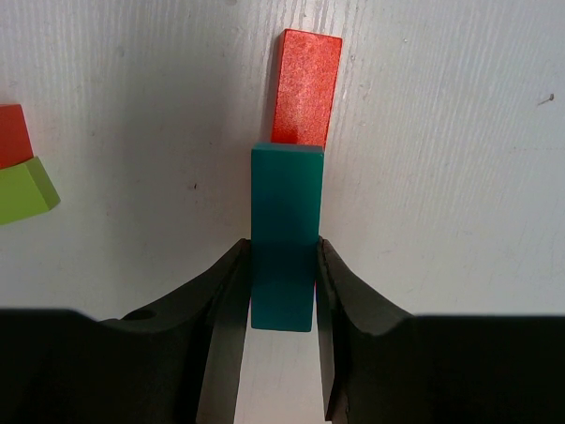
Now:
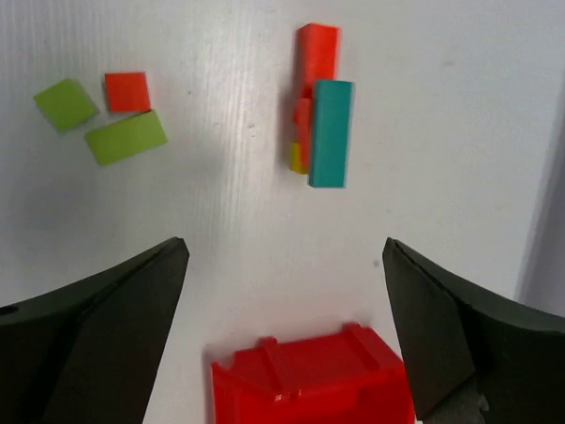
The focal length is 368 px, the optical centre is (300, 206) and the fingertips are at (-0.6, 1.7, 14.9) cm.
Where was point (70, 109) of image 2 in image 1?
out of view
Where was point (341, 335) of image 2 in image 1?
out of view
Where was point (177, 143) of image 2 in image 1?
[74, 208]
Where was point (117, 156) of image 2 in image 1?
out of view
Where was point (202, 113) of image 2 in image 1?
[113, 165]
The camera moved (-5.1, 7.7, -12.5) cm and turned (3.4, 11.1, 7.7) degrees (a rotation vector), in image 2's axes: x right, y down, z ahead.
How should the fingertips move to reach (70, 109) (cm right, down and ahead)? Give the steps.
Match in image 1: out of view, so can't triangulate
Depth ~ 23.3 cm
Right of the camera ~ -14.8 cm
Down from the camera ~ -6.2 cm
Offset = (right, down, depth) - fingertips = (-14.8, -6.2, 23.3) - (-0.6, 1.7, 14.9) = (-14.2, -7.9, 8.4) cm
Is that point where the fingertips would close? no
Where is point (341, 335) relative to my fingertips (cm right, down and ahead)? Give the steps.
Match in image 1: out of view, so can't triangulate
Depth ~ 37.5 cm
Right of the camera = (x - centre x) * depth / focal length = (341 - 300) * 37.5 / 368 = 4.2 cm
Down from the camera = (y - centre y) * depth / focal length = (335 - 206) * 37.5 / 368 = 13.1 cm
Offset = (right, down, depth) - fingertips = (4.2, 13.1, 37.5) - (-0.6, 1.7, 14.9) = (4.8, 11.4, 22.6) cm
Is that point where the fingertips would close? no
